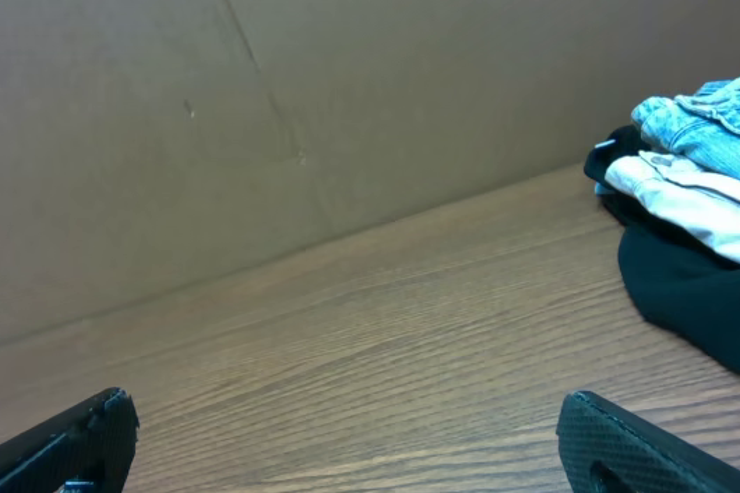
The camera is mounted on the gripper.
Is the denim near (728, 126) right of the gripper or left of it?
right

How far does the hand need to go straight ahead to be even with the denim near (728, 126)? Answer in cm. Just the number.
29.6

